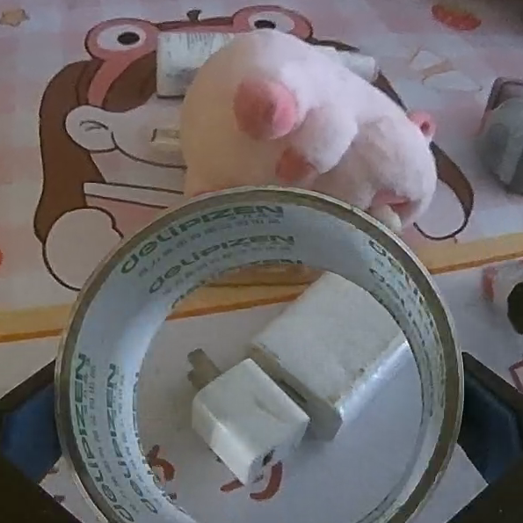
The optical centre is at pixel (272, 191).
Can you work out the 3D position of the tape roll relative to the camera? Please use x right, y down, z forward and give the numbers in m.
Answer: (-0.011, 0.005, 0.135)
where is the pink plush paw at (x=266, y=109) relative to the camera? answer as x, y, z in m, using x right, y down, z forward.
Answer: (0.000, -0.034, 0.225)
